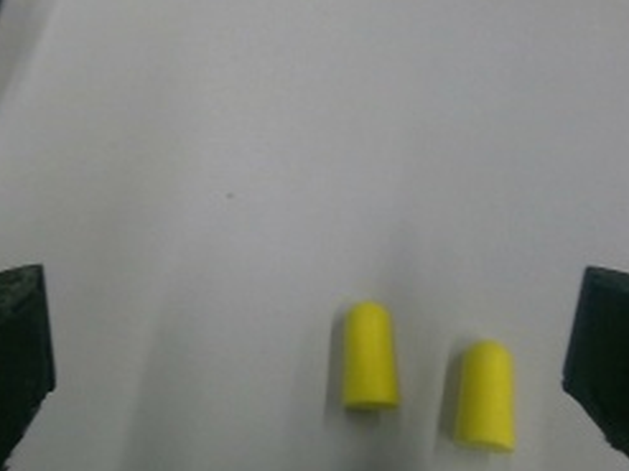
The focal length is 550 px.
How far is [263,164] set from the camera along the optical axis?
153 mm

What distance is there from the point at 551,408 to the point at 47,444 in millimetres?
122

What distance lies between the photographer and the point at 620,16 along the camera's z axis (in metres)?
0.190

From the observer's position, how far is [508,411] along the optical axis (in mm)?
128

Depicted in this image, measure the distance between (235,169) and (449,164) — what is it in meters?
0.061

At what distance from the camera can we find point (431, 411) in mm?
137

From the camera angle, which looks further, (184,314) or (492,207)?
(492,207)

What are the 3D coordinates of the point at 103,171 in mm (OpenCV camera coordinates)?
(-57, -17, 145)

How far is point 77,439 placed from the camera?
12.2cm

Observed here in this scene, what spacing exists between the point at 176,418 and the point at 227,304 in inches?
1.19

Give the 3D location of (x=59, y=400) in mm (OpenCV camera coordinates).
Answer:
(-60, 39, 124)

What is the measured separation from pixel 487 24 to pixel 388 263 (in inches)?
3.46

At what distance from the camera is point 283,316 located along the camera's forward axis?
0.140m

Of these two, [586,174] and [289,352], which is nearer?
[289,352]

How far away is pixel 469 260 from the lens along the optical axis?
0.501ft

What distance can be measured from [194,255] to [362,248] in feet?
0.146

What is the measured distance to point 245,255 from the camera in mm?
143

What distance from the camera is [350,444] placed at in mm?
132

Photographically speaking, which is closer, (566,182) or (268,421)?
(268,421)

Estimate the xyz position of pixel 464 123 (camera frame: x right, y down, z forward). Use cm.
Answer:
(4.3, -3.3, 16.7)

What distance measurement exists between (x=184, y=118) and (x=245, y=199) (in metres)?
0.030
